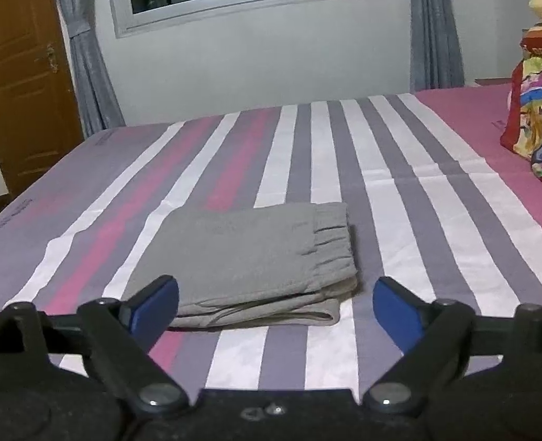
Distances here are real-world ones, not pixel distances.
**What distance separates pixel x=386, y=99 from pixel x=430, y=152? Roughly is fine.**
Somewhere around 51 cm.

**Depth of pixel x=502, y=185 minus depth of pixel x=104, y=344? Roughly is fine.**
55 cm behind.

**Which is the closer of the two, pixel x=386, y=99 or pixel x=430, y=152?**
Pixel x=430, y=152 is nearer.

**Is pixel x=283, y=299 or is pixel x=526, y=135 the farther one from the camera?**
Probably pixel x=526, y=135.

**How far is it from pixel x=502, y=185 over to pixel x=358, y=124? Roughly is fine.**
Close to 50 cm.

**What is the distance between the camera and pixel x=358, y=124? Roughly is fine.**
104 cm or so.

